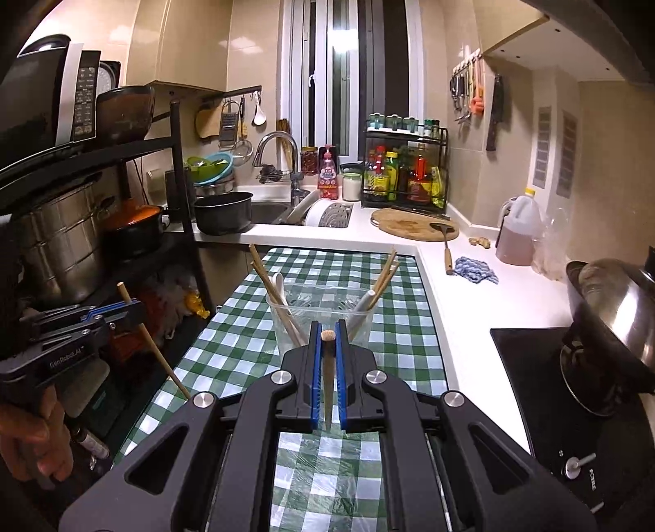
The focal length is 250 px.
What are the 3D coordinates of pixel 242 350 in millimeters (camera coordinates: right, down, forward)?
(-163, 159, 448)

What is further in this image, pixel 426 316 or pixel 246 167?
pixel 246 167

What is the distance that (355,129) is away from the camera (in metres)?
1.207

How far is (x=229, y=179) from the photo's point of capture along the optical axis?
1.232m

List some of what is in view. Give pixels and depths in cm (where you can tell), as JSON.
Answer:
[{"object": "black metal shelving rack", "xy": [179, 204]}, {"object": "lidded steel wok", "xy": [609, 311]}, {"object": "pale tan wooden chopstick", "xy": [327, 377]}, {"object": "white countertop", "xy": [459, 311], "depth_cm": 46.5}]

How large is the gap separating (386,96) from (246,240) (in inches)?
41.03

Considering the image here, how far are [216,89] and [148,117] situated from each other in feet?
2.281

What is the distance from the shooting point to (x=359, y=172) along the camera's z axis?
1.233 m

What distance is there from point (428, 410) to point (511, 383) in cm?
37.2

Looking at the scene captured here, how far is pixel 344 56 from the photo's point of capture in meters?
1.011

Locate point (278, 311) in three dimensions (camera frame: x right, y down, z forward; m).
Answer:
(-0.069, 0.062, 0.347)

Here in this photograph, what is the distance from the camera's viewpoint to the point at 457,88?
29.76 inches

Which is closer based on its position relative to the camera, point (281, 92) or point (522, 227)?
point (522, 227)

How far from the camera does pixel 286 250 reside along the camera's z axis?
0.835 m

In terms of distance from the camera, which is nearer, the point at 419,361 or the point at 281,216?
the point at 419,361

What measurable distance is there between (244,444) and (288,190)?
1.348m

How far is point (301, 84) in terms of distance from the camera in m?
1.151

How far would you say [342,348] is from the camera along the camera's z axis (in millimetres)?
98
